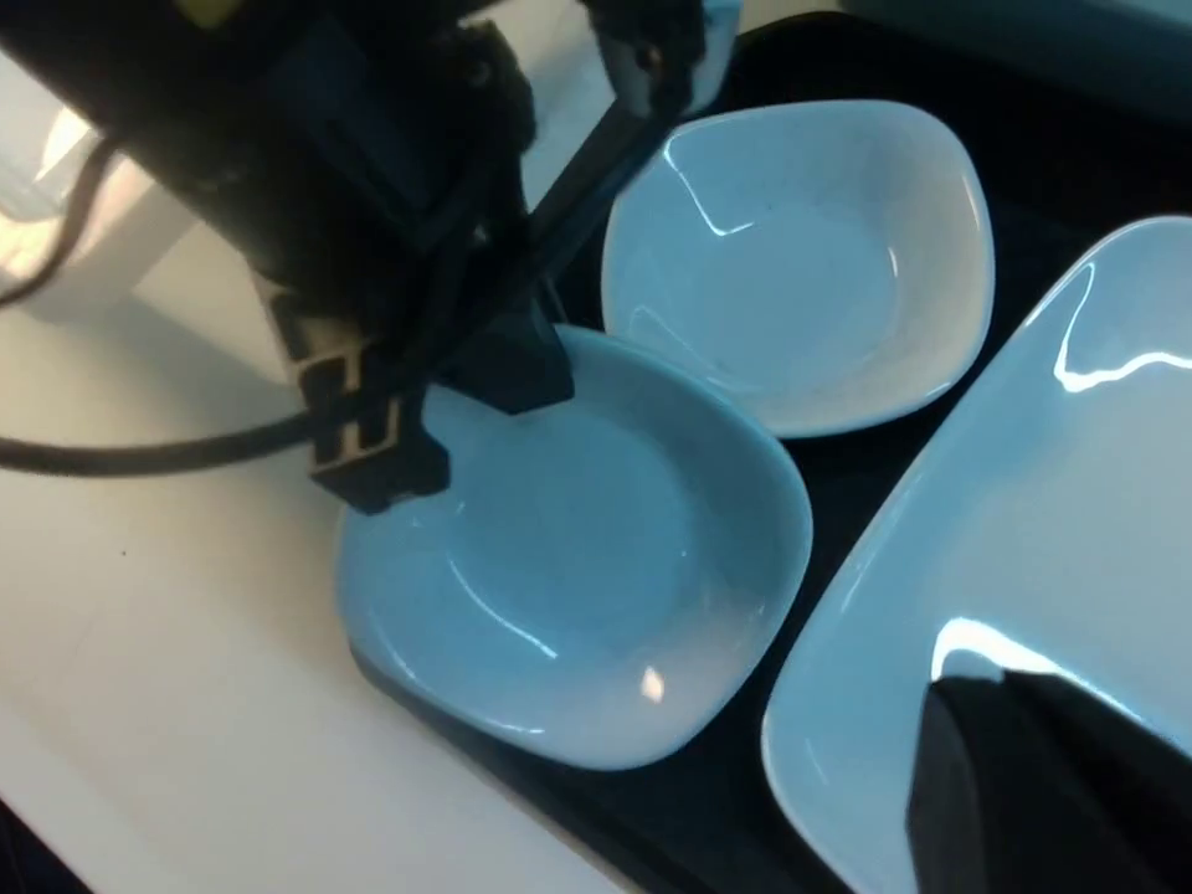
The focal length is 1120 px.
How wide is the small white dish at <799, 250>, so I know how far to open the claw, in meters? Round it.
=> 0.13 meters
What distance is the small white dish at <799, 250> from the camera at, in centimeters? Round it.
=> 41 centimeters
